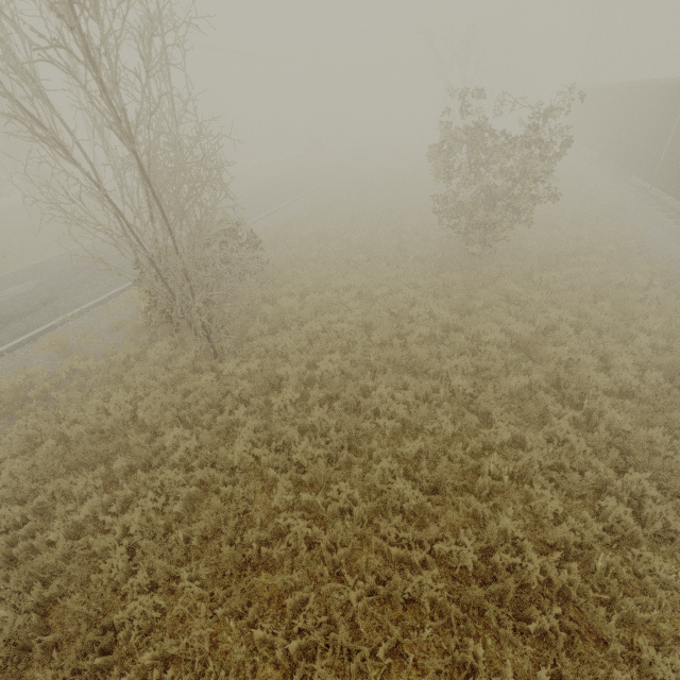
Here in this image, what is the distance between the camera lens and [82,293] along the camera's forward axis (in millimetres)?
13102

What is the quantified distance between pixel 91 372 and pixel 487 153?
1425cm

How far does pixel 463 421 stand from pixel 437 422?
2.31 feet

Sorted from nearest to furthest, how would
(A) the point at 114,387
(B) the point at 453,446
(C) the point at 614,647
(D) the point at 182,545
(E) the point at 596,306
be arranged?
1. (C) the point at 614,647
2. (D) the point at 182,545
3. (B) the point at 453,446
4. (A) the point at 114,387
5. (E) the point at 596,306

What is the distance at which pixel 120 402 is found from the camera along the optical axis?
7742mm

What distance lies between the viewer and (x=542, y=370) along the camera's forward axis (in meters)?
8.00

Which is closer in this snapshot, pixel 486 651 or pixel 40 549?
pixel 486 651

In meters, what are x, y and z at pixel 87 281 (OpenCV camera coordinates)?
(-10.42, -2.43, 14.04)

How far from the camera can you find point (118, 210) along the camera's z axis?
24.9 ft

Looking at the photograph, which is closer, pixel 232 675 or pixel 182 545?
pixel 232 675

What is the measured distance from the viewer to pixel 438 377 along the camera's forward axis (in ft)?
27.7

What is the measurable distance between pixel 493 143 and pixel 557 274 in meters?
4.75

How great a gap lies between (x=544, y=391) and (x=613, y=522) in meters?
3.05

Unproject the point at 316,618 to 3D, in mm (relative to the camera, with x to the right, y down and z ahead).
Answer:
(-325, 3791, 4621)

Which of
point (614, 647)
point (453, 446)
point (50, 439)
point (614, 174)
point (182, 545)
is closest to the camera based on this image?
point (614, 647)

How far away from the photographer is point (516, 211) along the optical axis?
11.9 meters

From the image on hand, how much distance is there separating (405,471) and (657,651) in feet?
12.1

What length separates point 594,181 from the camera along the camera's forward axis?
22188 millimetres

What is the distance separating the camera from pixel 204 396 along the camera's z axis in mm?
7879

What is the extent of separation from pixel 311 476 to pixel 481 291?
8214 mm

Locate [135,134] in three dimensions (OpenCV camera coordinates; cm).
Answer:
(-468, -470, 777)

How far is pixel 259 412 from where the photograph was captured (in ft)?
25.7

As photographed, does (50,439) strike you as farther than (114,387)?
No
